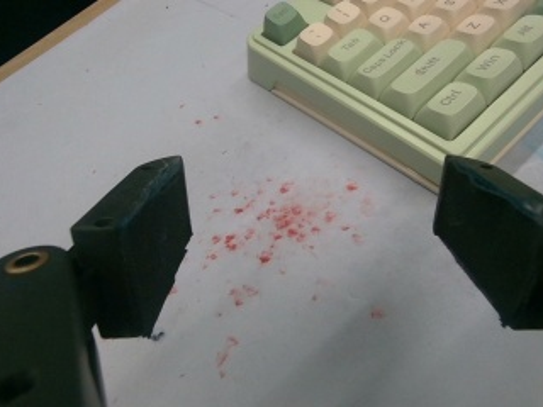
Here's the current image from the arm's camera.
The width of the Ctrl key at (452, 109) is 2 centimetres.
